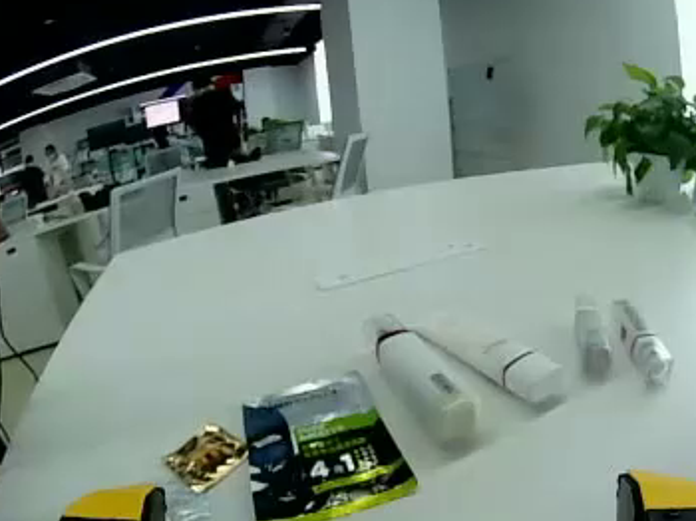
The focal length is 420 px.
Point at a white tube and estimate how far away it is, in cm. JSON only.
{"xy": [523, 370], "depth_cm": 34.3}
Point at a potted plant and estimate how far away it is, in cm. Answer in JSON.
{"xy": [665, 140], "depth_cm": 79.8}
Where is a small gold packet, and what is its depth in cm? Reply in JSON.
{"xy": [213, 450], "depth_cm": 31.8}
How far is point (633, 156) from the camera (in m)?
0.89
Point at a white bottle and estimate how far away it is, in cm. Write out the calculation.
Pixel: (412, 368)
Edges: (398, 395), (439, 360)
Apparent size = √((439 - 398)² + (395 - 360)²) = 54 px
Physical size ≈ 4.6 cm
Depth = focal length × physical size / apparent size = 420 × 4.6 / 54 = 35.8 cm
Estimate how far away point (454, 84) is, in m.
3.86
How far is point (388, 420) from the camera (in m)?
0.34
